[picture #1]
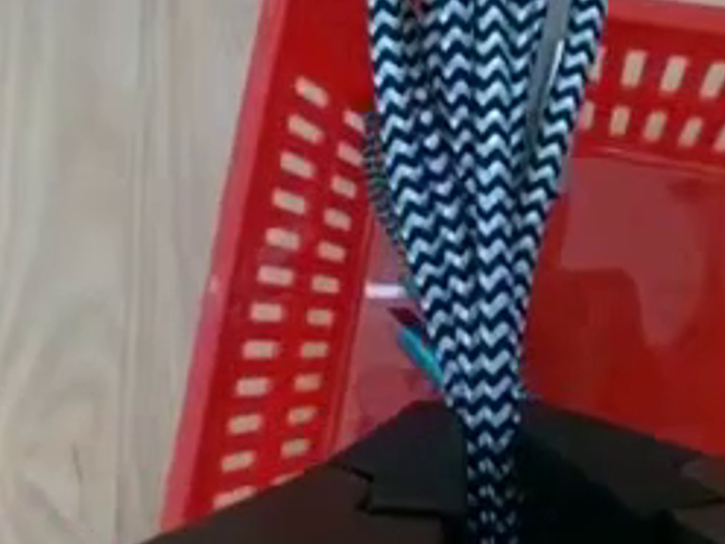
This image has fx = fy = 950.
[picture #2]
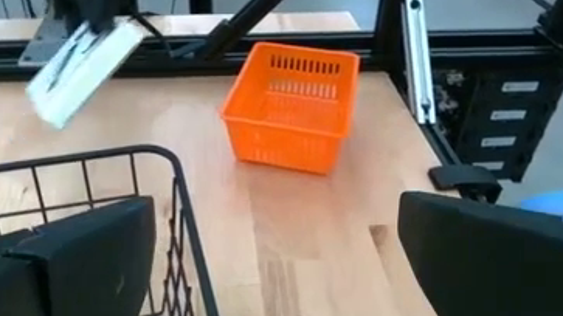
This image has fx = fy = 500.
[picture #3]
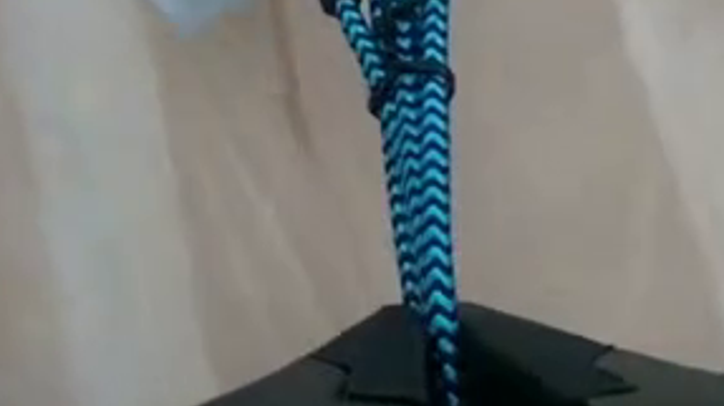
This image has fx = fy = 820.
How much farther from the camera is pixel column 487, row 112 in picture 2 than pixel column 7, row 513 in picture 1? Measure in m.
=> 0.446
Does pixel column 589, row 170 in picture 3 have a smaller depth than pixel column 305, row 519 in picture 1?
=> No
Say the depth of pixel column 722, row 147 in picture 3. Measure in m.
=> 0.162
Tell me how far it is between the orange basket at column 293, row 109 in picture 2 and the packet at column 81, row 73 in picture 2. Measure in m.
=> 0.275
